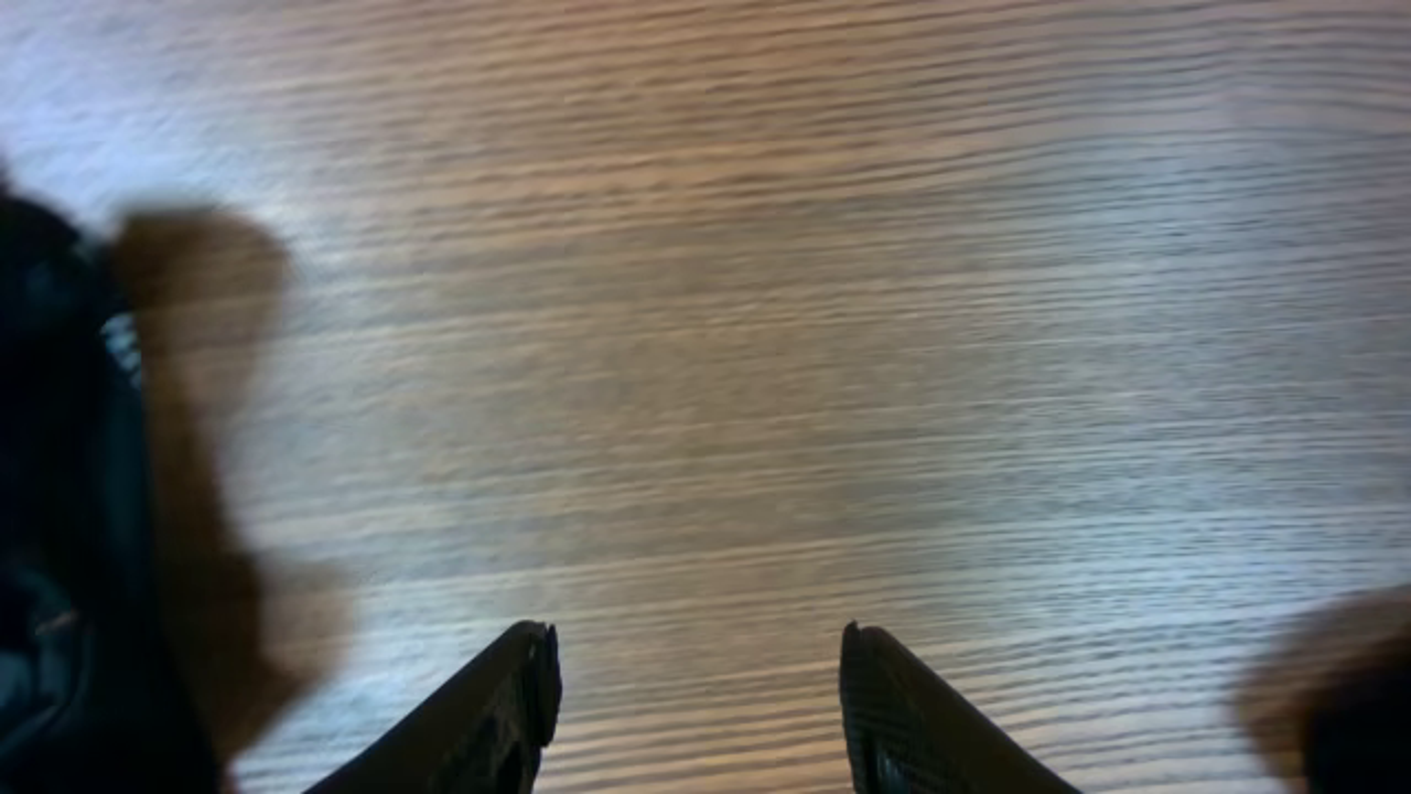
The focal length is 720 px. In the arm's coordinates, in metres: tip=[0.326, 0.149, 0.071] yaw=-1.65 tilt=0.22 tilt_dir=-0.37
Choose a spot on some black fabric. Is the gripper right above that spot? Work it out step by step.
Black fabric: at (100, 728)
Where the gripper would land: (679, 463)
Error right in the picture ≈ -0.132 m
Error up in the picture ≈ -0.055 m
Picture right, in the arm's axes = (cos(yaw), sin(yaw)) = (cos(-1.65), sin(-1.65)) = (-0.079, -0.997)
Picture up, in the arm's axes = (-sin(yaw), cos(yaw)) = (0.997, -0.079)
Move = error right × picture right + error up × picture up = -0.132 × (-0.079, -0.997) + (-0.055) × (0.997, -0.079) = (-0.044, 0.136) m
Target = tip + move = (0.326, 0.149) + (-0.044, 0.136) = (0.282, 0.285) m
Length of the move = √((-0.044)² + 0.136²) = 0.143 m
Lined up (within 0.02 m)? 0.143 ≥ 0.02, so no
